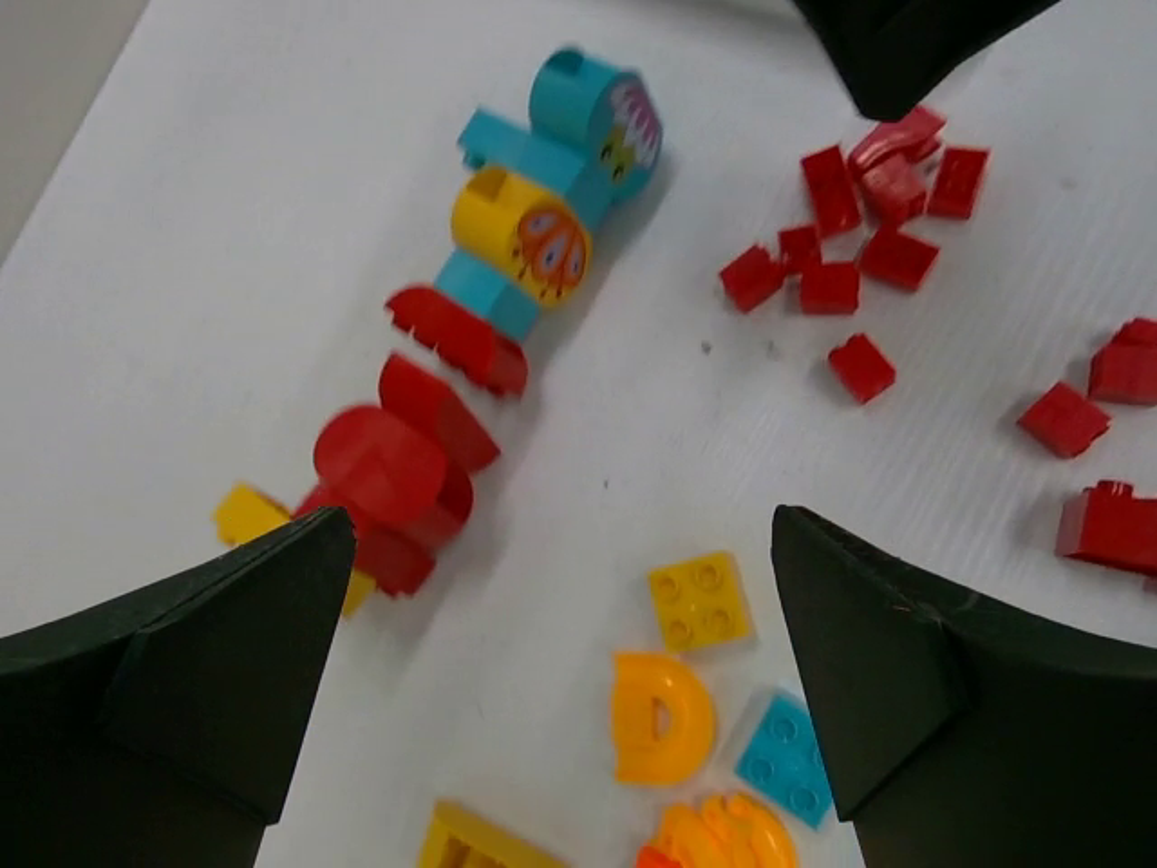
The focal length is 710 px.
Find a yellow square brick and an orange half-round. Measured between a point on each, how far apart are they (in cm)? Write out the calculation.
Yellow square brick: at (702, 601), depth ≈ 25.6 cm
Orange half-round: at (660, 717), depth ≈ 26.9 cm
Offset across the image ≈ 4.9 cm
Depth offset = 26.9 − 25.6 = 1.3 cm
Straight-line distance = √(offset across the image² + depth offset²) = √(4.9² + 1.3²) = 5.1 cm
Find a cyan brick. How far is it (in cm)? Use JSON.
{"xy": [783, 756], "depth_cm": 23.7}
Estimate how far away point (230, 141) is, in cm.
43.1
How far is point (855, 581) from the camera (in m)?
0.104
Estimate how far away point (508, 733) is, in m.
0.293
